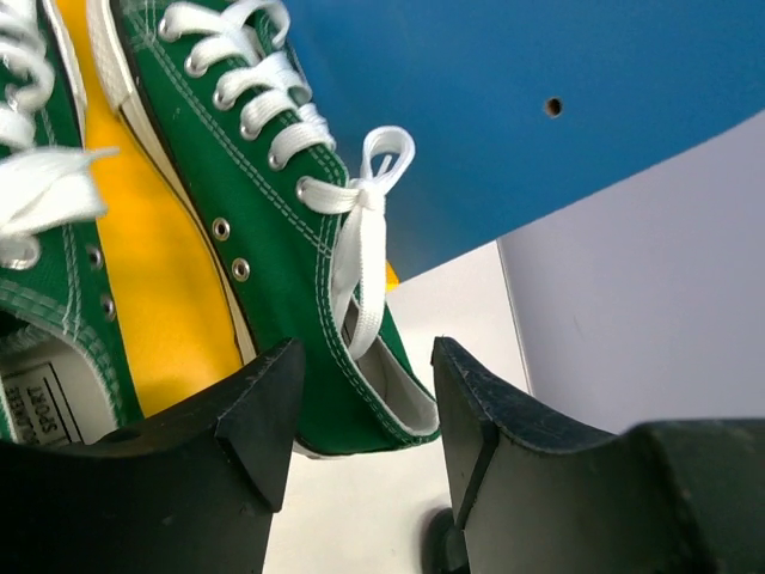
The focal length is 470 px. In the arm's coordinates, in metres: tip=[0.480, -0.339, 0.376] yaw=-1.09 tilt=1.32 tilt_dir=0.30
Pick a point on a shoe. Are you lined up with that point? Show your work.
Shoe: at (203, 78)
Going straight down, the gripper lands at: (332, 358)
Error right in the picture ≈ -0.058 m
Error up in the picture ≈ 0.100 m
Picture right, in the arm's axes = (cos(yaw), sin(yaw)) = (cos(-1.09), sin(-1.09)) = (0.462, -0.887)
Picture up, in the arm's axes = (-sin(yaw), cos(yaw)) = (0.887, 0.462)
Move = error right × picture right + error up × picture up = -0.058 × (0.462, -0.887) + 0.100 × (0.887, 0.462) = (0.062, 0.098) m
Goal = tip + move = (0.480, -0.339) + (0.062, 0.098) = (0.542, -0.241) m
Length of the move = √(0.062² + 0.098²) = 0.116 m
Lined up (within 0.02 m)? 0.116 ≥ 0.02, so no
